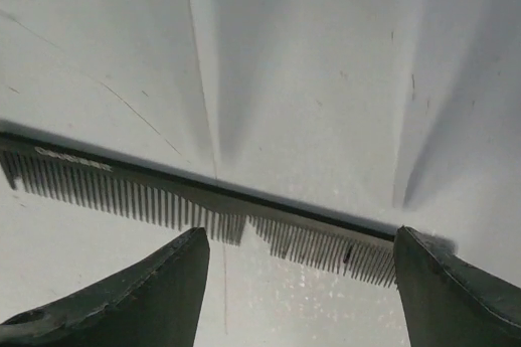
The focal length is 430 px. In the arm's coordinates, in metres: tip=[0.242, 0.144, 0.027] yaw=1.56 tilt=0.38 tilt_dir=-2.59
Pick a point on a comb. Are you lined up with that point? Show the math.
Comb: pixel (315, 237)
Spot straight below the gripper: (309, 210)
Gap right in the picture ≈ 0.002 m
Gap up in the picture ≈ -0.013 m
Picture right, in the arm's axes = (cos(yaw), sin(yaw)) = (cos(1.56), sin(1.56)) = (0.011, 1.000)
Picture up, in the arm's axes = (-sin(yaw), cos(yaw)) = (-1.000, 0.011)
Move = gap right * picture right + gap up * picture up = 0.002 * (0.011, 1.000) + (-0.013) * (-1.000, 0.011) = (0.013, 0.002) m
New position = tip + move = (0.242, 0.144) + (0.013, 0.002) = (0.255, 0.146) m
Length of the move = sqrt(0.013^2 + 0.002^2) = 0.013 m
Lined up (within 0.02 m)? 0.013 < 0.02, so yes
